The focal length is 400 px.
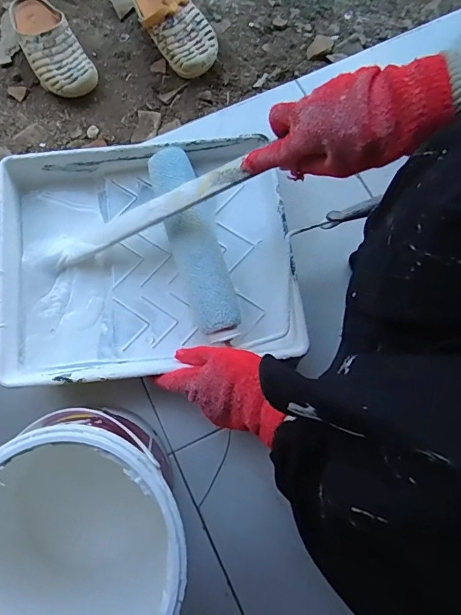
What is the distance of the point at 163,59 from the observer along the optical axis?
0.683 m

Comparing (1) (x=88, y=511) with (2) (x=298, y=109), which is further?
(1) (x=88, y=511)

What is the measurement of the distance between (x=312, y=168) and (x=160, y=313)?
0.815 ft

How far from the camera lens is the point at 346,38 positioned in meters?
0.731

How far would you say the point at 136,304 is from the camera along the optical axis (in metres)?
0.499

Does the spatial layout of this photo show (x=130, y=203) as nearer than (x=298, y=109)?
No

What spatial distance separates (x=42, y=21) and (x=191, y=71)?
0.997 ft

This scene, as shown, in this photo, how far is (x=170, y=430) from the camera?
521 mm

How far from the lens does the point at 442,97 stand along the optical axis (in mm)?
303

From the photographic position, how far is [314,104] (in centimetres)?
32.9

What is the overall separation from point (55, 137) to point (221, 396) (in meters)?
0.544

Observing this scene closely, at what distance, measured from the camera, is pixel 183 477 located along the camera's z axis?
1.683ft

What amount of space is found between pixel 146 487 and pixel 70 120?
0.627m

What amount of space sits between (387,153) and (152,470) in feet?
1.023

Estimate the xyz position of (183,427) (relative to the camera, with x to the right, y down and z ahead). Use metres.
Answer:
(-0.068, 0.143, 0.529)

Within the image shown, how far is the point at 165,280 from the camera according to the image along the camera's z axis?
1.670 ft

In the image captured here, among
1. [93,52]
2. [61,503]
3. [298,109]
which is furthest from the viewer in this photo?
[93,52]

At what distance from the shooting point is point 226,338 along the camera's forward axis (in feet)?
1.527

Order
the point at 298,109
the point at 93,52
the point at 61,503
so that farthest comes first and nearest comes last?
the point at 93,52, the point at 61,503, the point at 298,109

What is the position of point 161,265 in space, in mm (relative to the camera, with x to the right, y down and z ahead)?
(-94, -58, 509)

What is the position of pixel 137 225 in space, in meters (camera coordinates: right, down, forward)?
(-0.112, -0.099, 0.445)

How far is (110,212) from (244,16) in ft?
1.764
